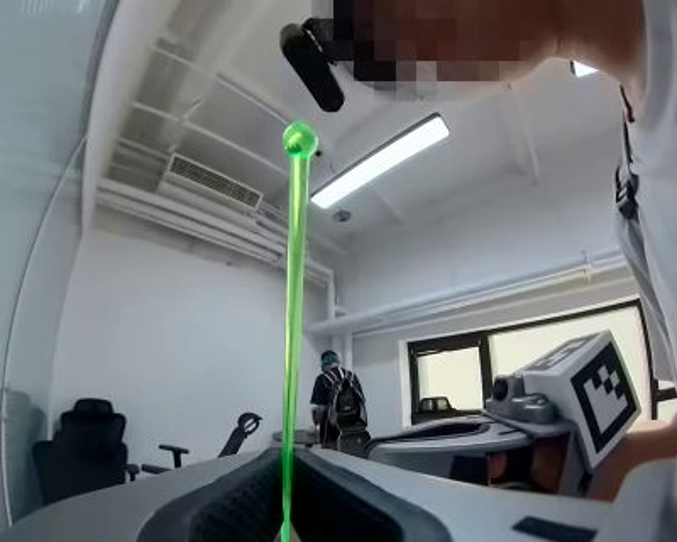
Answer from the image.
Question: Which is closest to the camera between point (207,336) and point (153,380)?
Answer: point (153,380)

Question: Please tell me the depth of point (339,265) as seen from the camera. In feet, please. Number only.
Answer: 12.1

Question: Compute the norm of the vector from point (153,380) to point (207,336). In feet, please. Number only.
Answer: 2.2

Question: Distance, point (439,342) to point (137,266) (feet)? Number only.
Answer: 10.7

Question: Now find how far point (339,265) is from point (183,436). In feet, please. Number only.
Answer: 9.4

